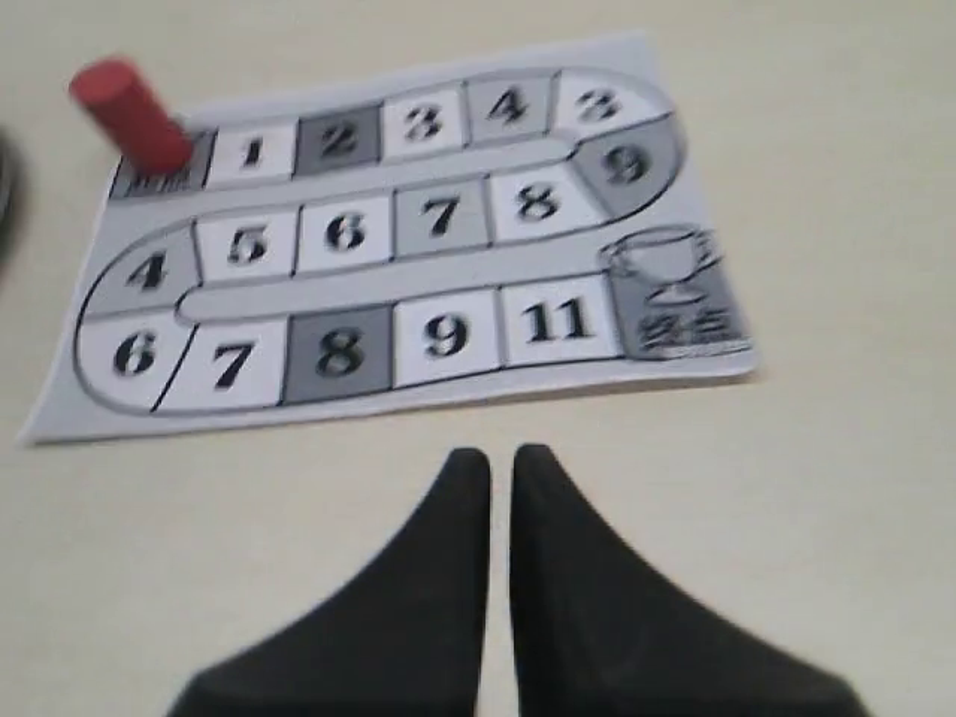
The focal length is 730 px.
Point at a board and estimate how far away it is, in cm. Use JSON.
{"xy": [405, 241], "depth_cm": 34.1}
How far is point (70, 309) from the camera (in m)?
0.347
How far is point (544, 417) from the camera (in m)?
0.280
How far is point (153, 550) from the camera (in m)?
0.273
